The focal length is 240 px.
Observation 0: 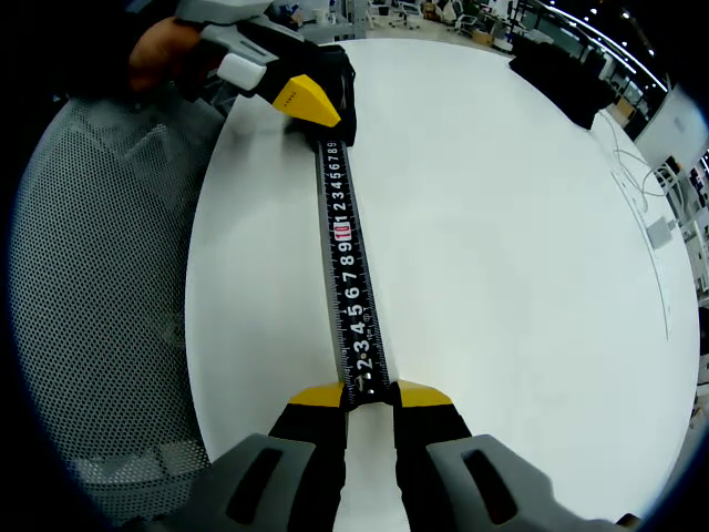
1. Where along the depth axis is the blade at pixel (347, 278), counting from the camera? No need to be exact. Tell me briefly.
Depth: 131 mm.
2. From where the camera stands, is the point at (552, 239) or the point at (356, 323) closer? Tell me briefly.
Should be the point at (356, 323).
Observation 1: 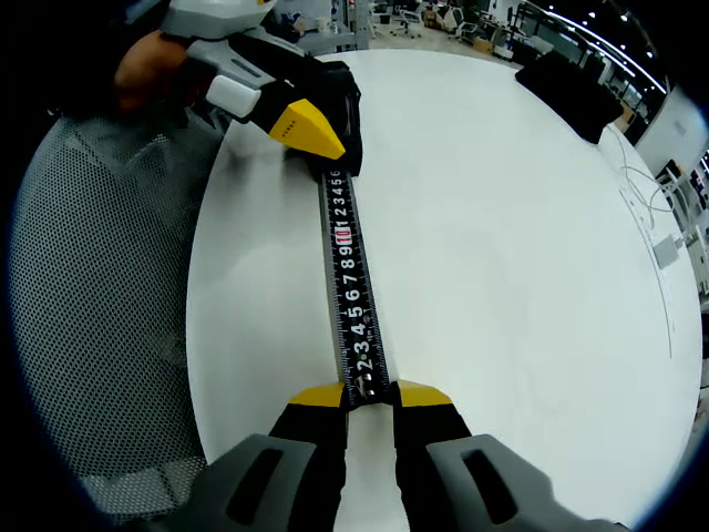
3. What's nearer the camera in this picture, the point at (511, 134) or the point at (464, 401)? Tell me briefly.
Should be the point at (464, 401).
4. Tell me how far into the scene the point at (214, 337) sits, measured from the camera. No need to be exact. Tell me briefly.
Maybe 136 mm.
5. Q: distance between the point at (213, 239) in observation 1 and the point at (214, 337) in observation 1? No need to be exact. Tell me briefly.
Around 80 mm.
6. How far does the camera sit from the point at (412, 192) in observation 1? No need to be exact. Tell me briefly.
About 173 mm.
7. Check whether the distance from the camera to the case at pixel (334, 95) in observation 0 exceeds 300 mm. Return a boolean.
False
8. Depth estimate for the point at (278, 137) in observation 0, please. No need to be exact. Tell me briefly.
194 mm, roughly.
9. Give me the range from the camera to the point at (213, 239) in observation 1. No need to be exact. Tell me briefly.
Roughly 165 mm from the viewpoint.
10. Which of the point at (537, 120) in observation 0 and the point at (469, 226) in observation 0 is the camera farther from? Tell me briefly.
The point at (537, 120) in observation 0, it's more distant.
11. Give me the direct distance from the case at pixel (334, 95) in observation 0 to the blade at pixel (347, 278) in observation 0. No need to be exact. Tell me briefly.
Around 137 mm, point to point.
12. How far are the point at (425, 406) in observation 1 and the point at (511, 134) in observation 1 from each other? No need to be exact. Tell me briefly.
About 300 mm apart.
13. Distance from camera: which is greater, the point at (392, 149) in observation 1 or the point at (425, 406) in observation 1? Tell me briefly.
The farther one is the point at (392, 149) in observation 1.
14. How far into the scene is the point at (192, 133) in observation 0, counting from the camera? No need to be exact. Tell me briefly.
The camera is 184 mm from the point at (192, 133) in observation 0.
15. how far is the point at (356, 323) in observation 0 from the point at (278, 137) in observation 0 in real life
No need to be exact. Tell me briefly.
Close to 192 mm.
